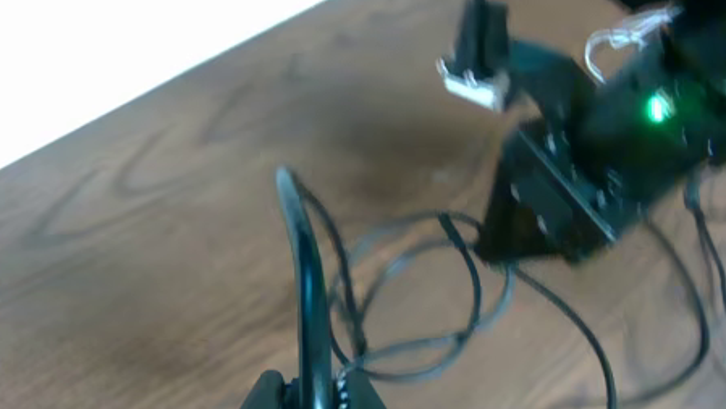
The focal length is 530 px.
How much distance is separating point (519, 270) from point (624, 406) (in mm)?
140

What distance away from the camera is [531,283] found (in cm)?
50.6

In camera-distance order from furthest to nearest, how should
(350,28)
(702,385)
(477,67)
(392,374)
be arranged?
(350,28) > (702,385) > (392,374) > (477,67)

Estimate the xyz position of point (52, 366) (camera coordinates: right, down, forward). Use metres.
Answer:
(-0.254, 0.132, 0.404)

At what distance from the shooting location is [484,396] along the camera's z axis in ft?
1.437

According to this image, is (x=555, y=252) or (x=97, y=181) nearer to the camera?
(x=555, y=252)

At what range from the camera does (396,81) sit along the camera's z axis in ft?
2.124

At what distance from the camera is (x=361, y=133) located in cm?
59.1

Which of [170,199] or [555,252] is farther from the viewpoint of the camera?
[170,199]

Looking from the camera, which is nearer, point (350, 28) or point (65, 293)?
point (65, 293)

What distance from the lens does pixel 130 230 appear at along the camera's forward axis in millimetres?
485

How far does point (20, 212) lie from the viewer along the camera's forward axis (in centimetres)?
48.0

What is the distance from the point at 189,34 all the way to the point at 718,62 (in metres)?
0.526

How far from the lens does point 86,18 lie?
48.4 centimetres

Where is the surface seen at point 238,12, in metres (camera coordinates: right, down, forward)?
(-0.151, -0.232, 0.625)

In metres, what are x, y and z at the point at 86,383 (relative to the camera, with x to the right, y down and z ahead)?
(-0.223, 0.144, 0.400)

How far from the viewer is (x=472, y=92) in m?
0.285

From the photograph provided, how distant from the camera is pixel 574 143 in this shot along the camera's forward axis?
0.835ft

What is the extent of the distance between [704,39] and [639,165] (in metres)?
0.054

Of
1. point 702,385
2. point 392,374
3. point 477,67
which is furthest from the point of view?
point 702,385

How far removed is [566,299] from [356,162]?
24.5 centimetres

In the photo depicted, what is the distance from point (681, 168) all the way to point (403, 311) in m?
0.284

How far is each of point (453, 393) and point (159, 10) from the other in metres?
0.475
